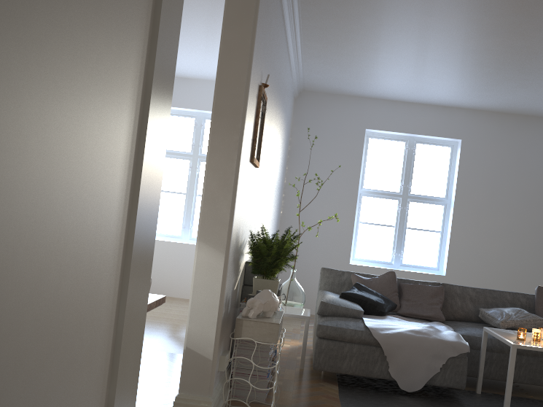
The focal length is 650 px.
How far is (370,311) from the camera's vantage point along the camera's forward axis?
5.14 metres

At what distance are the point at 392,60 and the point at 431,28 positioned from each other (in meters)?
1.11

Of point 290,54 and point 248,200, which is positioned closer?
point 248,200

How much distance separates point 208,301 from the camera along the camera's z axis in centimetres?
330

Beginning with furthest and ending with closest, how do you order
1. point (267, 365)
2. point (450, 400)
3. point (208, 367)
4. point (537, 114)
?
point (537, 114), point (450, 400), point (267, 365), point (208, 367)

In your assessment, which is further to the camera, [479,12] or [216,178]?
[479,12]

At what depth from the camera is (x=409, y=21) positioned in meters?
5.09

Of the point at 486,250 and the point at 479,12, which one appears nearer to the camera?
the point at 479,12

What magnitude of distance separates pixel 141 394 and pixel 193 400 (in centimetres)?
66

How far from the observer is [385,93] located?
7772 millimetres

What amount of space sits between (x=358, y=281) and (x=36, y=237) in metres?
5.11

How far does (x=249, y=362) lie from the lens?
390 cm

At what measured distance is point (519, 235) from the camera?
7.96 metres

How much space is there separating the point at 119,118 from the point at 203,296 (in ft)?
8.01

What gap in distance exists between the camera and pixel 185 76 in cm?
825

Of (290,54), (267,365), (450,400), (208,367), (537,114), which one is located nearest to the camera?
(208,367)

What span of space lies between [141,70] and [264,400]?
126 inches

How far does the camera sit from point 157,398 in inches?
147

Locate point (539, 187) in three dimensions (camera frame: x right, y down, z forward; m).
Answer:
(3.33, -0.20, 7.97)

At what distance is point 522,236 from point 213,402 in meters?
5.79

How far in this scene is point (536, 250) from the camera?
7.94 meters

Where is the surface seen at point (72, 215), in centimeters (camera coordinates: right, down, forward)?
(-24, 1, 80)

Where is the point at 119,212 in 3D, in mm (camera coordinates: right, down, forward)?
(-231, 14, 988)
